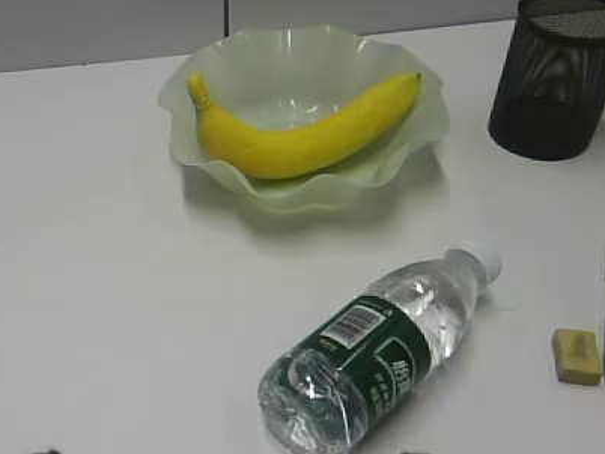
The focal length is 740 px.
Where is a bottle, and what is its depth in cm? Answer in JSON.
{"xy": [375, 358], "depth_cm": 37.6}
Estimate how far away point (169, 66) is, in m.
0.69
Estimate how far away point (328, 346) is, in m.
0.38
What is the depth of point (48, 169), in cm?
59.0
